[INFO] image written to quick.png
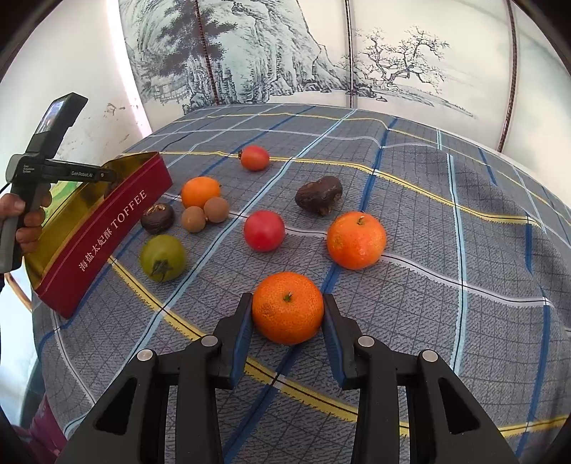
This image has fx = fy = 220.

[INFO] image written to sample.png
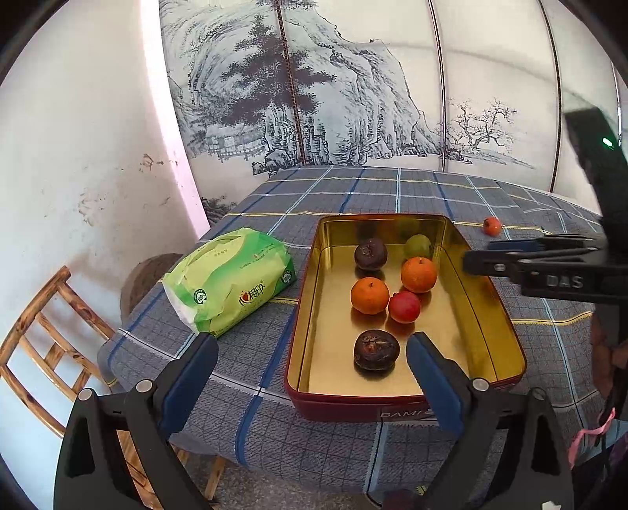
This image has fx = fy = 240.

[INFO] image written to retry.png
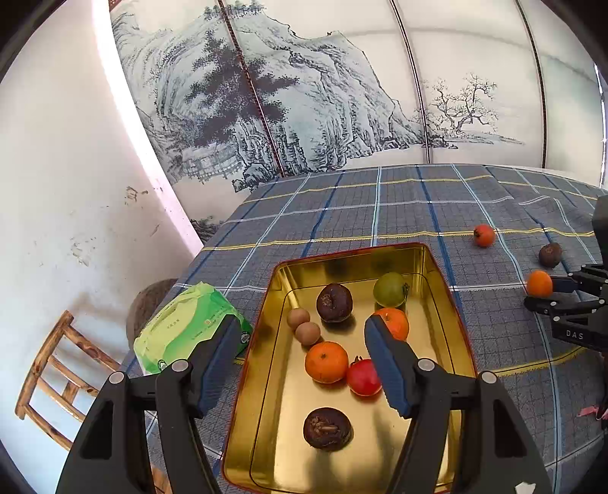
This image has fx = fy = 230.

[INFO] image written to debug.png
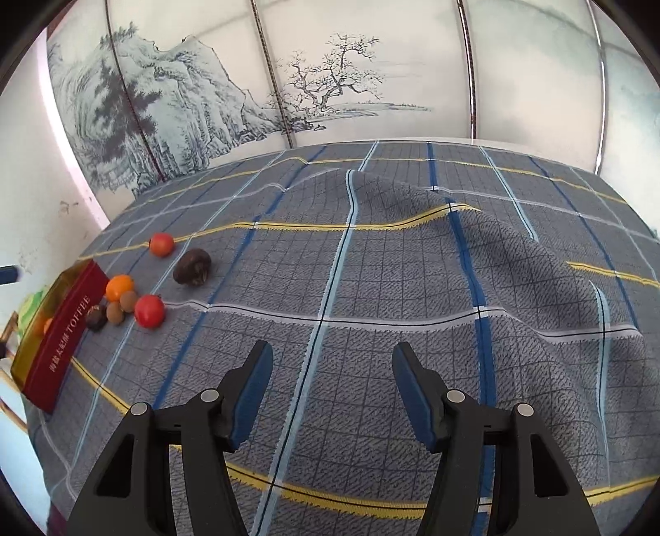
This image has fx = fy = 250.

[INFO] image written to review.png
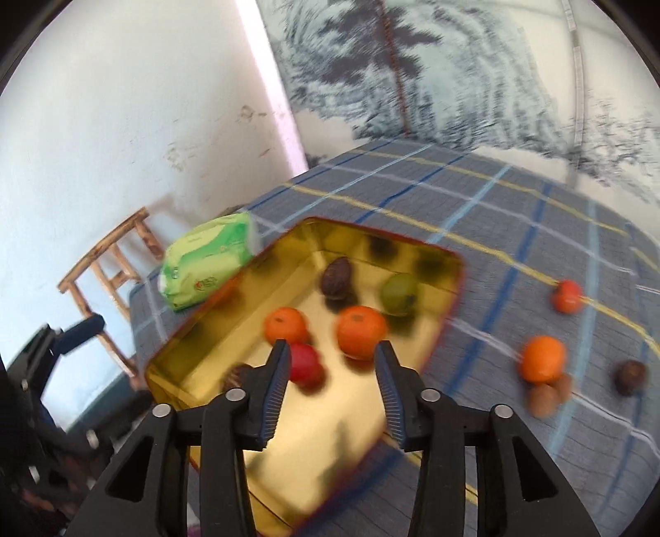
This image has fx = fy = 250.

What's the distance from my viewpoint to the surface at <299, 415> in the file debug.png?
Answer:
The surface at <299, 415> in the file debug.png sits about 125 mm away.
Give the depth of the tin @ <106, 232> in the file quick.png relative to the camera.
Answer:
The depth is 178 mm.
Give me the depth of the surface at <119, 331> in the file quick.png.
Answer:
Somewhere near 127 mm.
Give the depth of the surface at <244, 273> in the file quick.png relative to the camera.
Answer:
Looks like 158 mm.
